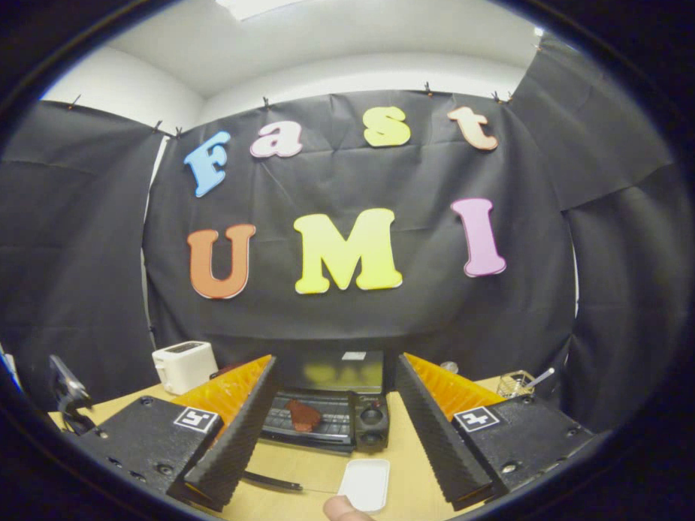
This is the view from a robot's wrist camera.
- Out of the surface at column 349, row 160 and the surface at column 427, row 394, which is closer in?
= surface at column 427, row 394
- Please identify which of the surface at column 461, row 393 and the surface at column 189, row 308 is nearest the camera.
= surface at column 461, row 393
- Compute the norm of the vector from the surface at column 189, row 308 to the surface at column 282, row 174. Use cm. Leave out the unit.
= 71.8
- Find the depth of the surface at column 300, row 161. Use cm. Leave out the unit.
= 88.8
